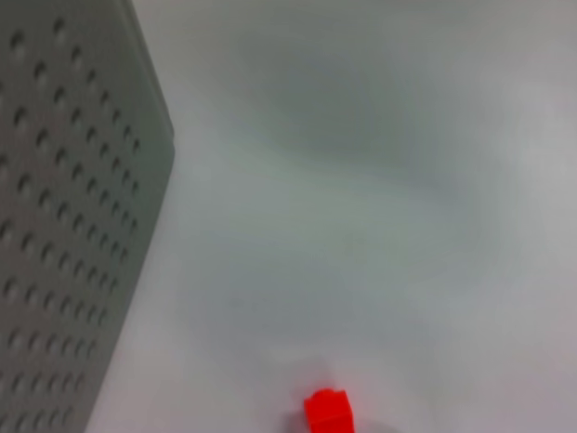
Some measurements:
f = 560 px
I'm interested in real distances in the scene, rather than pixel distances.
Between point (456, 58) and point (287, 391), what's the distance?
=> Estimated: 15.5 centimetres.
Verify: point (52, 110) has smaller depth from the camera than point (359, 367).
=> Yes
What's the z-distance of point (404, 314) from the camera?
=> 21.9 centimetres or so.
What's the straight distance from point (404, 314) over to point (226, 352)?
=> Around 7.0 centimetres.
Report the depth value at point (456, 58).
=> 24.5 centimetres or so.
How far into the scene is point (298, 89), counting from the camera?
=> About 24.2 centimetres from the camera.
